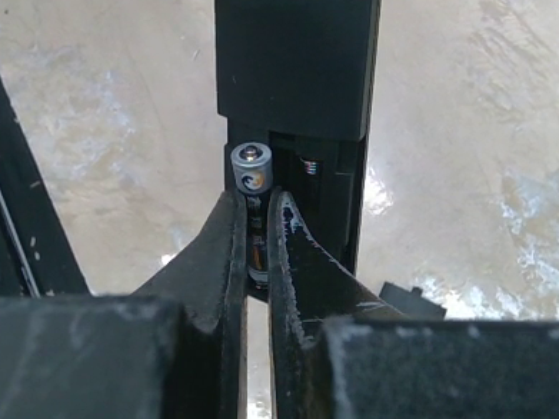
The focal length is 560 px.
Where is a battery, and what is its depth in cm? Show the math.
Position in the image: (250, 165)
Edges: (249, 143), (260, 287)
Span in the image = √((260 - 249)² + (287 - 143)²) = 144 px
Physical span ≈ 3.6 cm
Depth = focal length · physical span / span in the image = 560 · 3.6 / 144 = 14.0 cm
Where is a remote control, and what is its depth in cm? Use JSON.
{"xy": [296, 13], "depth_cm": 12.2}
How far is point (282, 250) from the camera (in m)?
0.101
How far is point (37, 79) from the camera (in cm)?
44.1
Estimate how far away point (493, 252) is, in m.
0.330
